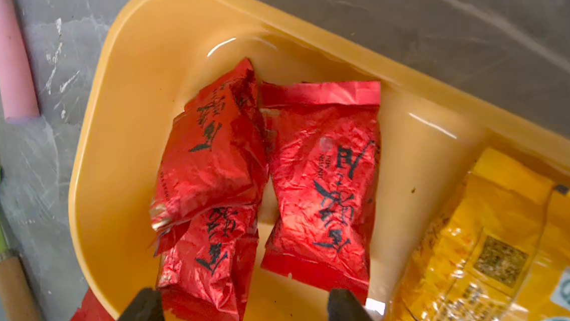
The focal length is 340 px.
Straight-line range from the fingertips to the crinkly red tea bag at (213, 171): 52 millimetres.
